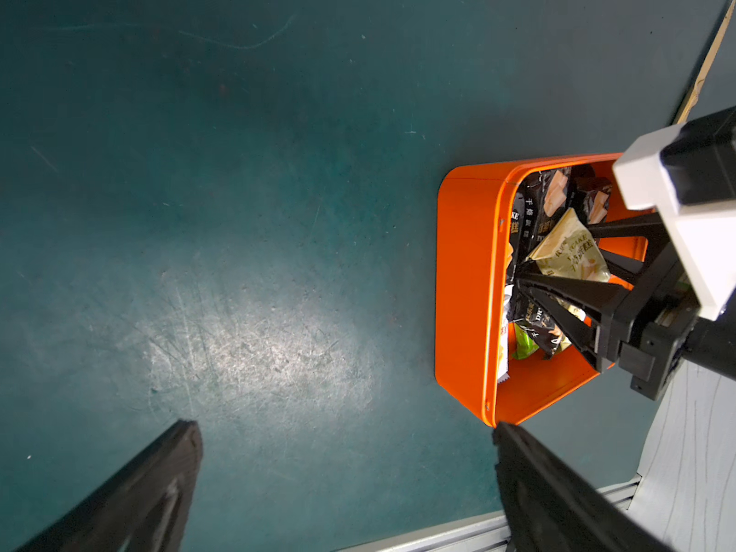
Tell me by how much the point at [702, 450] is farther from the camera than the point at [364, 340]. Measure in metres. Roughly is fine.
0.34m

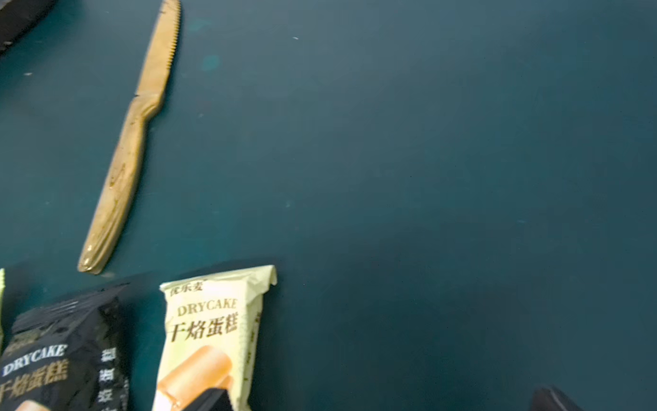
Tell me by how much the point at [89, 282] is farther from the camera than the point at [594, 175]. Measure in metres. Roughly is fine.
0.03m

